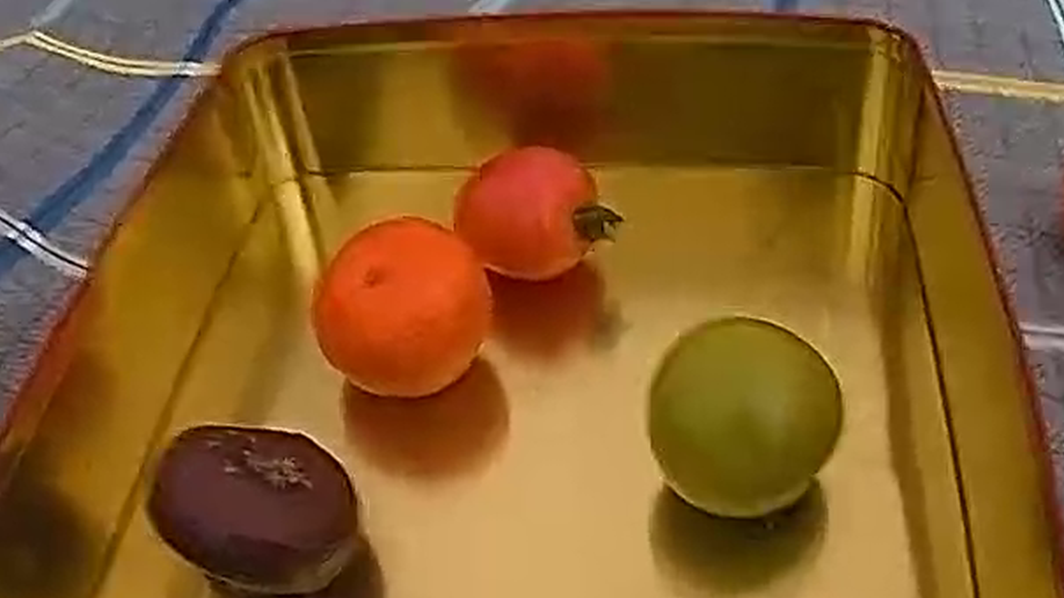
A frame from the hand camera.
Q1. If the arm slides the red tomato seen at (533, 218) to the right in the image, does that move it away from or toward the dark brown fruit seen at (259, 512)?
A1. Away from.

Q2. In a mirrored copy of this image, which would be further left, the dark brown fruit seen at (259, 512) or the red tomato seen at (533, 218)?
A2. The red tomato.

